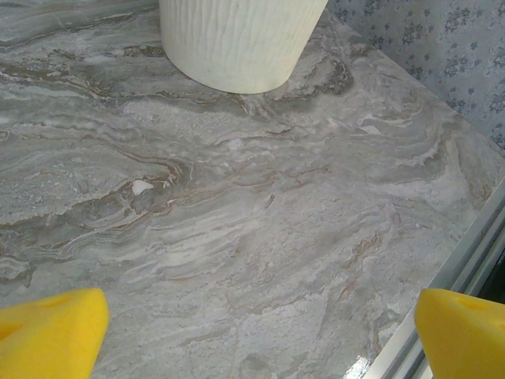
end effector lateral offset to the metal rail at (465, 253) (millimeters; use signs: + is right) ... 277
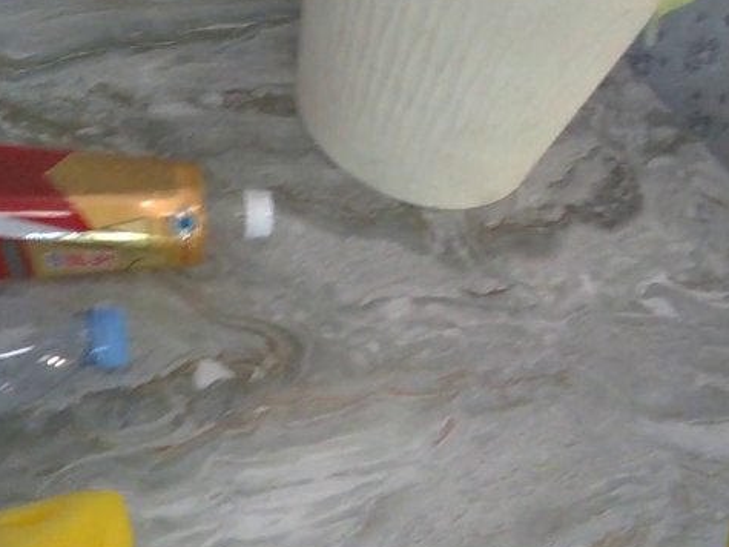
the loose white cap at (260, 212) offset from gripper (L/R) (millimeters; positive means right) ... -104
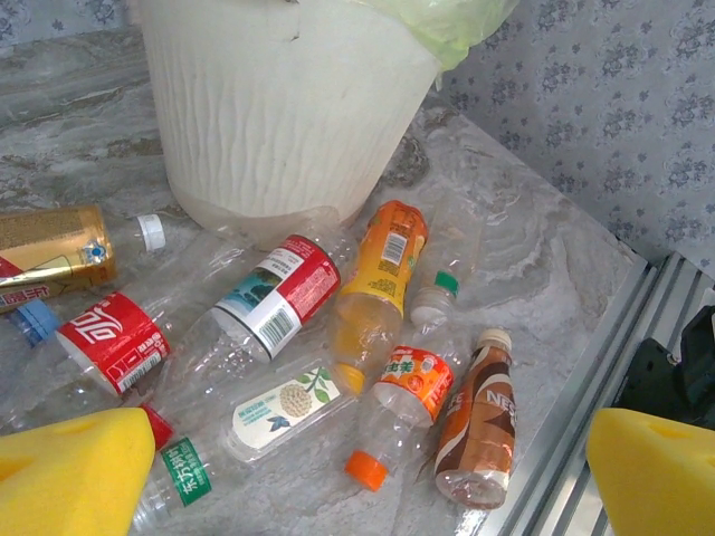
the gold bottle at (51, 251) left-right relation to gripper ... left
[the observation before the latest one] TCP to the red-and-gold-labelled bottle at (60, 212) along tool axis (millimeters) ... 231
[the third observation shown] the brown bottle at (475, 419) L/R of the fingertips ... right
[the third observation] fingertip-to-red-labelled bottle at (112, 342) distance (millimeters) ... 262
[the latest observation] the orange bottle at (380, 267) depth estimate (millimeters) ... 398
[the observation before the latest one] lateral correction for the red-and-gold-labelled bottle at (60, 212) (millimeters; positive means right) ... -192
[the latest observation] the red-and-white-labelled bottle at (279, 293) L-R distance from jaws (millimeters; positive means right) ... -68
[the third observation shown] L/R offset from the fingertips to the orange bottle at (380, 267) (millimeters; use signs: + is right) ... 11
